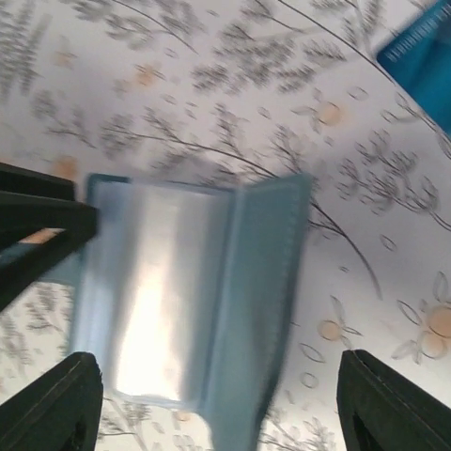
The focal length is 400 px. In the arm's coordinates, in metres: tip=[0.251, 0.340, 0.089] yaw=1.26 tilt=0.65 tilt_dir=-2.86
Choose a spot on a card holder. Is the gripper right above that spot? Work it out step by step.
Card holder: pixel (182, 314)
Going straight down, the gripper lands at: (302, 325)
Error right in the image ~ -0.050 m
Error up in the image ~ 0.004 m
Image right, in the arm's axes = (cos(yaw), sin(yaw)) = (cos(1.26), sin(1.26)) = (0.306, 0.952)
Image up, in the arm's axes = (-sin(yaw), cos(yaw)) = (-0.952, 0.306)
Move = error right * image right + error up * image up = -0.050 * (0.306, 0.952) + 0.004 * (-0.952, 0.306) = (-0.019, -0.046) m
New position = tip + move = (0.251, 0.340) + (-0.019, -0.046) = (0.232, 0.294) m
Length of the move = sqrt((-0.019)**2 + (-0.046)**2) = 0.050 m
Lined up (within 0.02 m)? 0.050 >= 0.02, so no
